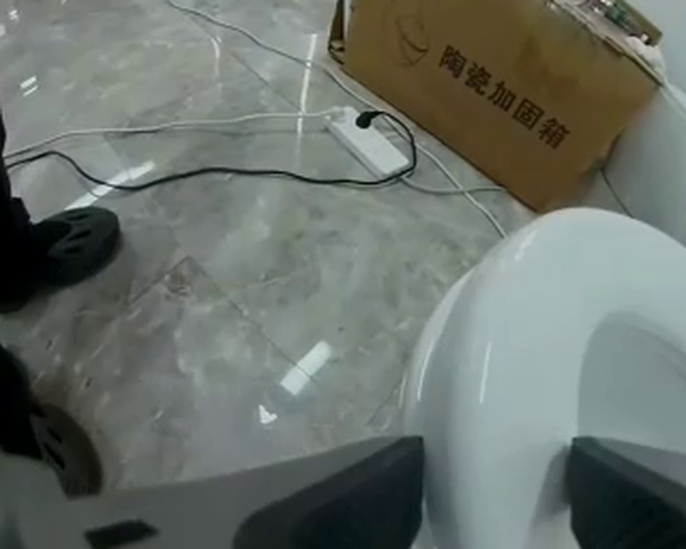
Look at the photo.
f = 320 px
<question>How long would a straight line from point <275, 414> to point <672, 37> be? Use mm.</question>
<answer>Around 1985 millimeters.</answer>
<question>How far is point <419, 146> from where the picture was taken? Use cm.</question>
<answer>Around 80.8 centimeters.</answer>
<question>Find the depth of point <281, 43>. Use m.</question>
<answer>Close to 0.950 meters.</answer>
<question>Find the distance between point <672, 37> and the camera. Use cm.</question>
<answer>Approximately 73.7 centimeters.</answer>
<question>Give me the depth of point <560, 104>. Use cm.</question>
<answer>Maybe 54.9 centimeters.</answer>
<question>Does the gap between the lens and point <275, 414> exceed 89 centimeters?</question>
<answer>no</answer>
